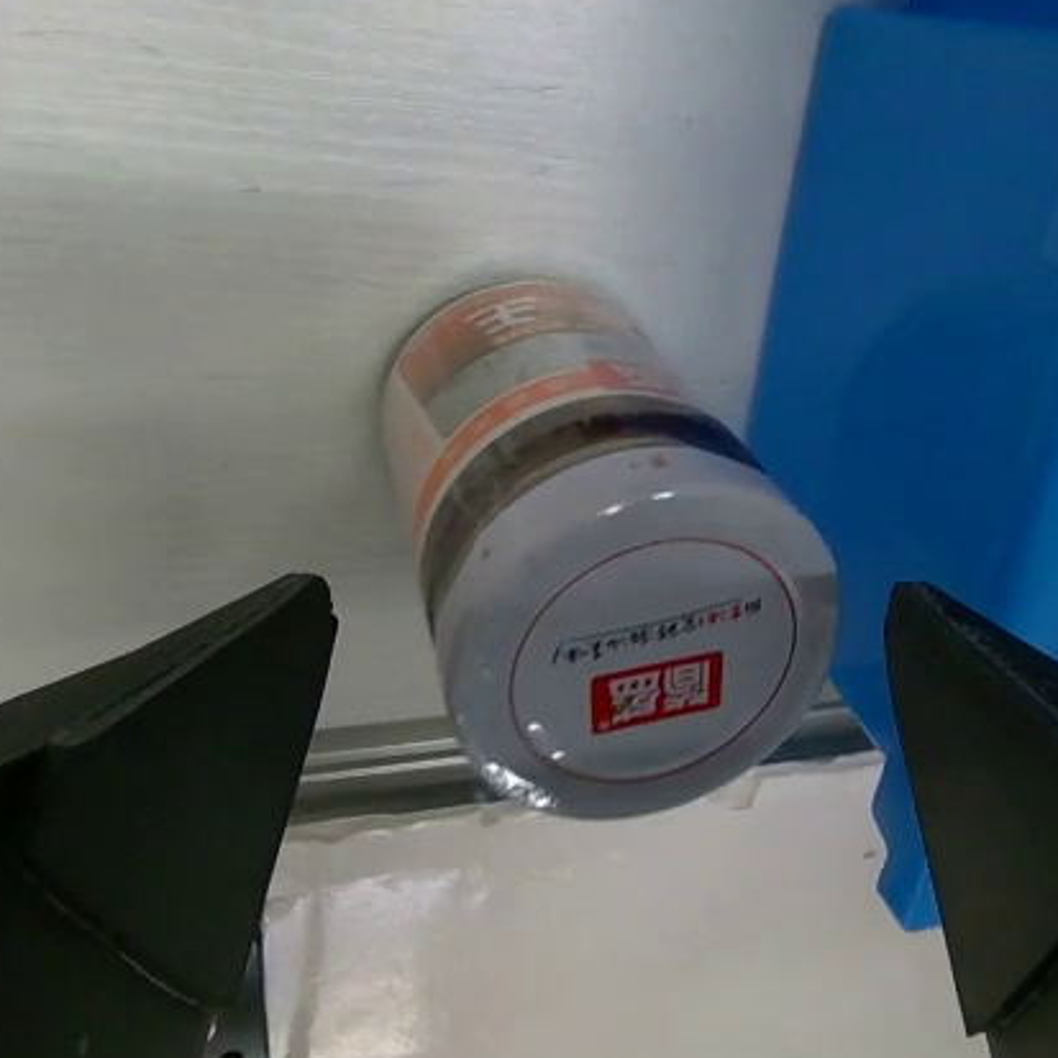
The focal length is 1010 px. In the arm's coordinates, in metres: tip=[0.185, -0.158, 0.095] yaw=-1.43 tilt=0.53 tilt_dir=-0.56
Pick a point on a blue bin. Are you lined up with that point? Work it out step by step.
Blue bin: at (984, 416)
Where the gripper would land: (602, 601)
Error right in the image ≈ 0.058 m
Error up in the image ≈ 0.024 m
Image right, in the arm's axes = (cos(yaw), sin(yaw)) = (cos(-1.43), sin(-1.43)) = (0.140, -0.990)
Image up, in the arm's axes = (-sin(yaw), cos(yaw)) = (0.990, 0.140)
Move = error right × image right + error up × image up = 0.058 × (0.140, -0.990) + 0.024 × (0.990, 0.140) = (0.032, -0.054) m
Target = tip + move = (0.185, -0.158) + (0.032, -0.054) = (0.217, -0.212) m
Length of the move = √(0.032² + (-0.054)²) = 0.063 m
Lined up (within 0.02 m)? 0.063 ≥ 0.02, so no
